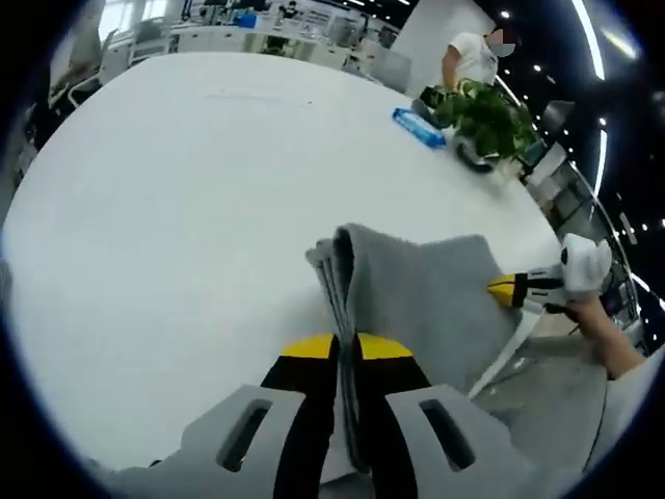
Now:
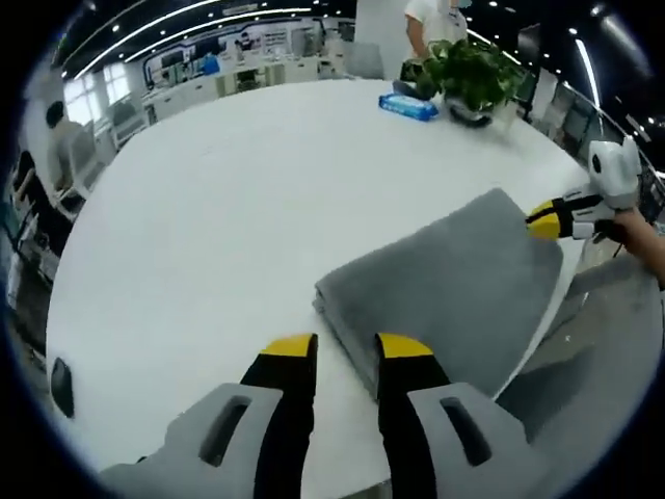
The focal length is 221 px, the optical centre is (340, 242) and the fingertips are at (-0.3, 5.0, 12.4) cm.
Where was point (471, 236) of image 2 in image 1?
[444, 272]
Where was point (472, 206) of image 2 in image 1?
[453, 244]
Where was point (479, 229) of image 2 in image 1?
[453, 268]
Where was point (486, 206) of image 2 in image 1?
[466, 249]
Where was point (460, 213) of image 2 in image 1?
[440, 247]
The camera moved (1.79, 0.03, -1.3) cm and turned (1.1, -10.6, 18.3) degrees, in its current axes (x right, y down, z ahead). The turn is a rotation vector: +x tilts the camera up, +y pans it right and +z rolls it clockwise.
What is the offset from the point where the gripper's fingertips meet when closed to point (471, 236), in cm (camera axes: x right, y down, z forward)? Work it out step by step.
In image 1: (444, 272)
Lens distortion: too large to triangulate
Depth ≈ 22.1 cm
Right of the camera ≈ 14.9 cm
Down from the camera ≈ -0.7 cm
From the fingertips = (right, down, depth) − fingertips = (14.9, -0.7, 22.1) − (-0.3, 5.0, 12.4) = (15.2, -5.7, 9.7) cm
Between the fingers? no
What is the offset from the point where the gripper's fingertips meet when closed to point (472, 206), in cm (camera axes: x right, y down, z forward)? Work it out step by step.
In image 1: (453, 244)
Lens distortion: too large to triangulate
Depth ≈ 25.5 cm
Right of the camera ≈ 17.6 cm
Down from the camera ≈ -4.9 cm
From the fingertips = (right, down, depth) − fingertips = (17.6, -4.9, 25.5) − (-0.3, 5.0, 12.4) = (17.9, -9.9, 13.1) cm
Between the fingers? no
